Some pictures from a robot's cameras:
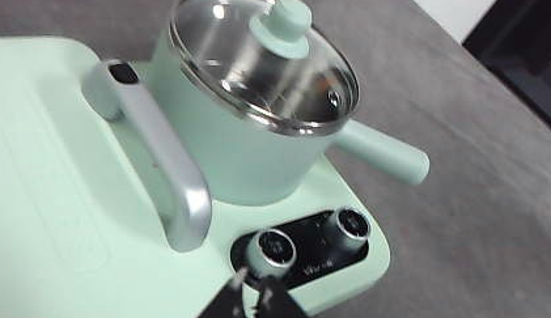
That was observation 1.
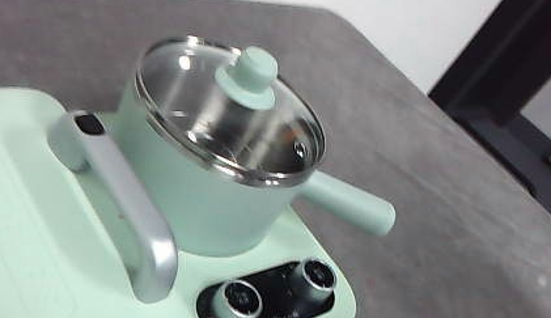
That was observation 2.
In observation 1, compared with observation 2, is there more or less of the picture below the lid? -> more
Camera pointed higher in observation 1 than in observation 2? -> no
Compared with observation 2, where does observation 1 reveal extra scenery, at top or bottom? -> bottom
